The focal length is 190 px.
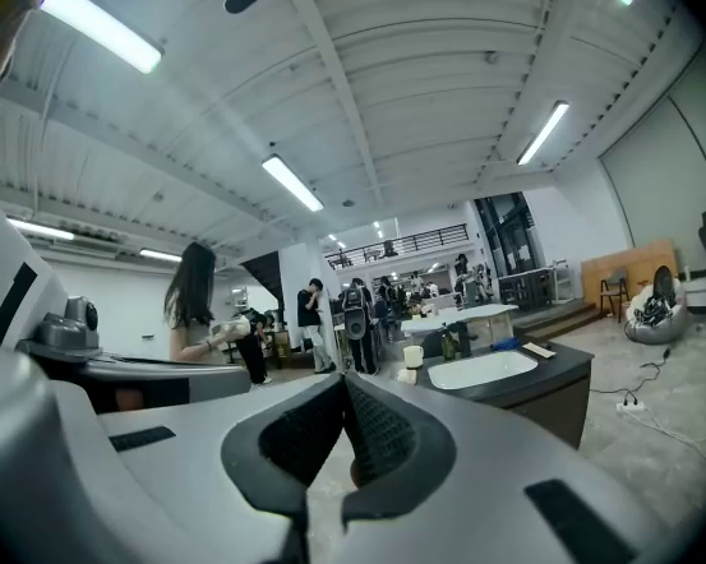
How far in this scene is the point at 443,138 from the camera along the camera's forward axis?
2078 mm

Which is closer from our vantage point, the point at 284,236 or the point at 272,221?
the point at 272,221

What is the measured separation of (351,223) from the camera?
386.7 cm

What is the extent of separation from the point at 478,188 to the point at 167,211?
18.206 ft

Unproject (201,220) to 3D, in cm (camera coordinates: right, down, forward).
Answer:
(-267.8, -109.8, 277.0)

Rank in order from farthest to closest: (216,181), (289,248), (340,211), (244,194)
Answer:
(289,248) > (340,211) > (244,194) > (216,181)

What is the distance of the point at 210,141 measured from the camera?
1.443 metres

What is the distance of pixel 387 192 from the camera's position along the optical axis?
328.6 centimetres

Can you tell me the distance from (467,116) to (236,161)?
9.270 ft

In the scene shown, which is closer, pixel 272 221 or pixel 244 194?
pixel 244 194

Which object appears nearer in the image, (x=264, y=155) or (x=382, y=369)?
(x=264, y=155)

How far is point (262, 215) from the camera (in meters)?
3.082

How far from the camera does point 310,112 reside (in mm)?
1507

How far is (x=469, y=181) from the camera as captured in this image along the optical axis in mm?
3227

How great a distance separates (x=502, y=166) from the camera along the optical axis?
2.673 metres

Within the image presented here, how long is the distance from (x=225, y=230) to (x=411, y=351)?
156.39 inches

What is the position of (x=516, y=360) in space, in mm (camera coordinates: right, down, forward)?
(757, 362, 715)

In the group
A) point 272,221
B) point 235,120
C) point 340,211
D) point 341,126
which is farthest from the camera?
point 340,211

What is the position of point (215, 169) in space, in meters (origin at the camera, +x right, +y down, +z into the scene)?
(-1.684, -1.397, 1.847)

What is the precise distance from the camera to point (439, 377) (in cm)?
78.2

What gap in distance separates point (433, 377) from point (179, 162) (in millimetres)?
3058

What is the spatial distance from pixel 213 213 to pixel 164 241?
1339mm

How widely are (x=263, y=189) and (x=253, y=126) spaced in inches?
43.50
